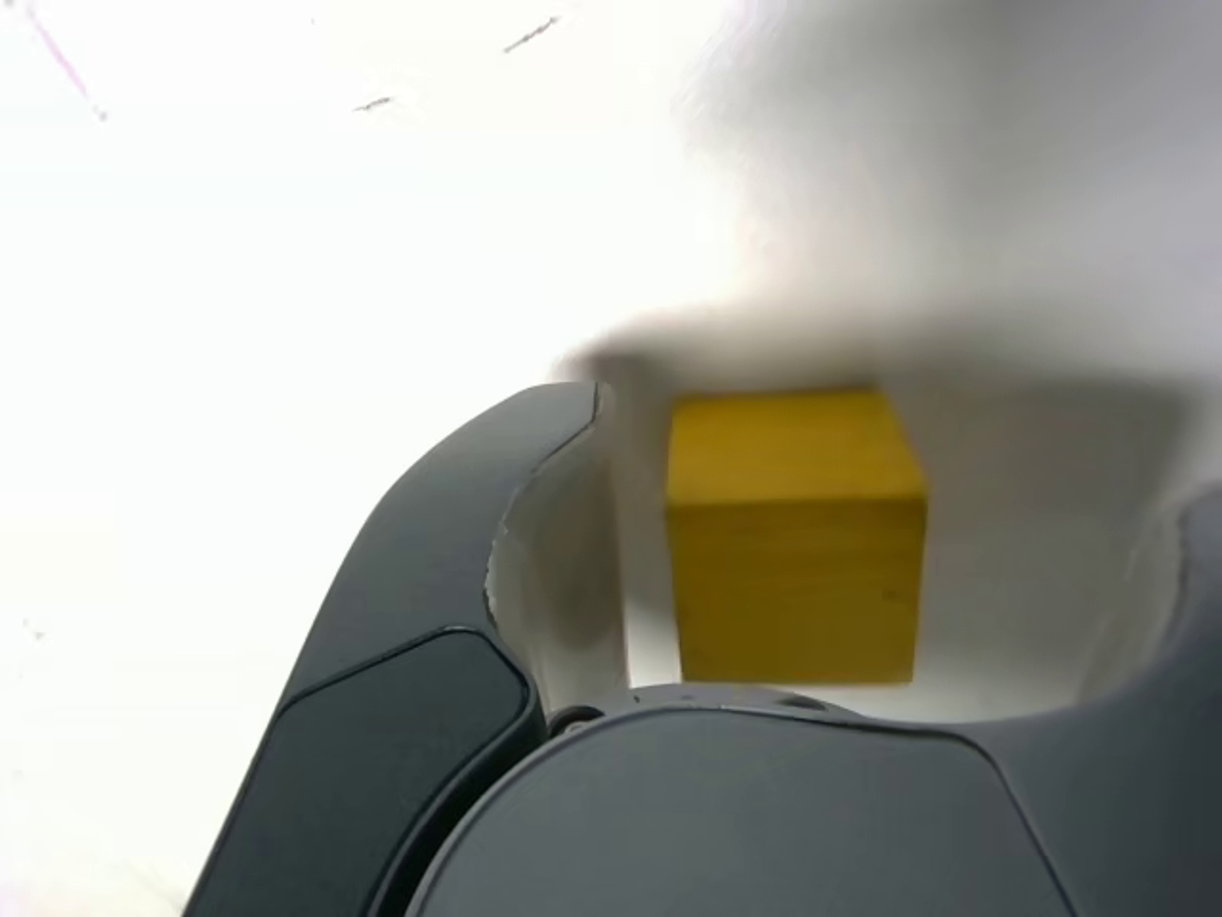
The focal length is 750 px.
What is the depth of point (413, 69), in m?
0.125
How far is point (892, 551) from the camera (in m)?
0.117
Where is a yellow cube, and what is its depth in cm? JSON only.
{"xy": [795, 491], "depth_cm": 11.7}
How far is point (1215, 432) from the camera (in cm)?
13.8
